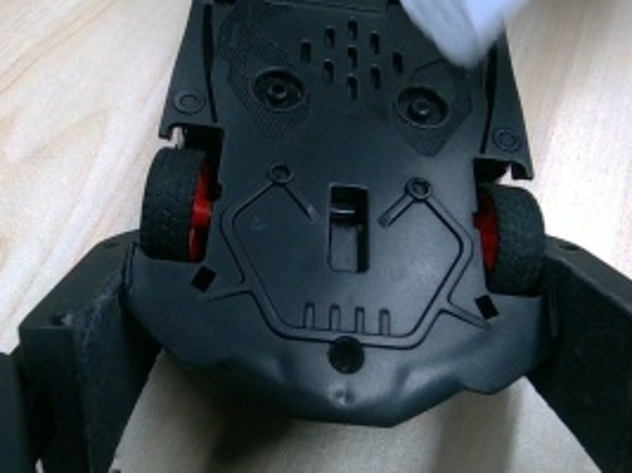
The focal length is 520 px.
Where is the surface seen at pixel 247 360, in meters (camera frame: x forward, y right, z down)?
(0.069, -0.009, 0.017)

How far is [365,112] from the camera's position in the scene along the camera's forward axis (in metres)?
0.085

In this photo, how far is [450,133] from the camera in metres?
0.085

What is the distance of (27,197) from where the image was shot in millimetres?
121

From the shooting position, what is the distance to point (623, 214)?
0.127m

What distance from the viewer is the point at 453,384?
7.1cm

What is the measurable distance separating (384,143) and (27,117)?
0.102 meters

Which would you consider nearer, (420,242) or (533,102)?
(420,242)

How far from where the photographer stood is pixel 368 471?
0.323 feet

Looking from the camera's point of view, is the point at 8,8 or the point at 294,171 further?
the point at 8,8

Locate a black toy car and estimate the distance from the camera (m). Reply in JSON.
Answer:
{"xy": [342, 169], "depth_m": 0.080}

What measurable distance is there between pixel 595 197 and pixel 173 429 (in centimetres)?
11.1

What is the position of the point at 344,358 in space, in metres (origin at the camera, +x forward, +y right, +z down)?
(0.072, 0.004, 0.017)

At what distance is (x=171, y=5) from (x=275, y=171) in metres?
0.102

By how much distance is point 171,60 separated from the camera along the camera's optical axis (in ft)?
0.468

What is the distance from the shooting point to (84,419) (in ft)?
0.211

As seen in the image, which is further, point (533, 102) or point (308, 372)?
point (533, 102)

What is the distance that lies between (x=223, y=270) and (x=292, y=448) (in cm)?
4.5
